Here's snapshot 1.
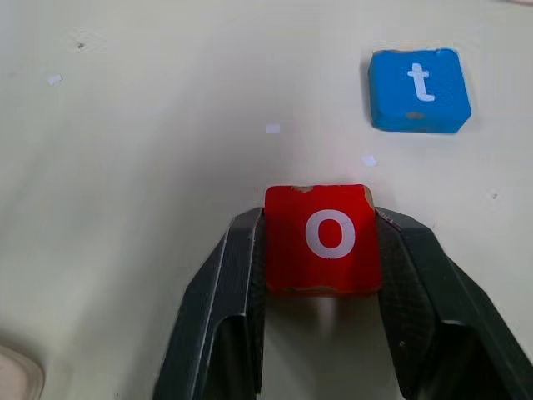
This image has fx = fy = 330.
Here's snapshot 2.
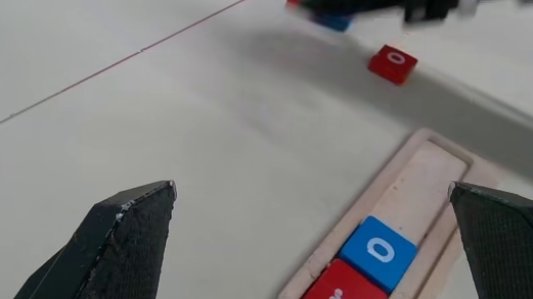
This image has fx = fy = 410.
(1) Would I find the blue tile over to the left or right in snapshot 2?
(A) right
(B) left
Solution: (A) right
